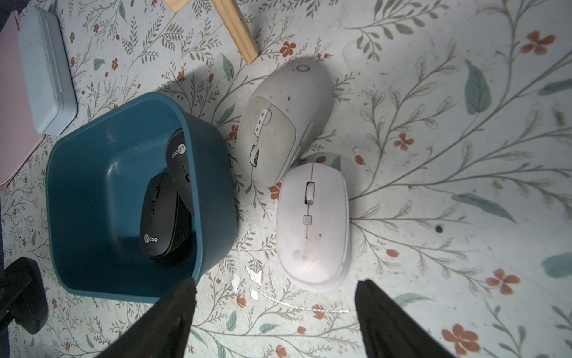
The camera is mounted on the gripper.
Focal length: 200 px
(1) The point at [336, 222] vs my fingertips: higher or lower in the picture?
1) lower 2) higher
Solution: 2
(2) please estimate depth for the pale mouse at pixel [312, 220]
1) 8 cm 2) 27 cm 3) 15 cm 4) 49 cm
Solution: 3
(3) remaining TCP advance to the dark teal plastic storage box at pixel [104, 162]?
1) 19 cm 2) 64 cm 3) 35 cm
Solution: 1
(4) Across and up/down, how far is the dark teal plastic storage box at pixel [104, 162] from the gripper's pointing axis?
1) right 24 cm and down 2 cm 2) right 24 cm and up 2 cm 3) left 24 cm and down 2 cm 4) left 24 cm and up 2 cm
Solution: 3
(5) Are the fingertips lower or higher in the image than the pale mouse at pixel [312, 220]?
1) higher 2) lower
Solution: 2
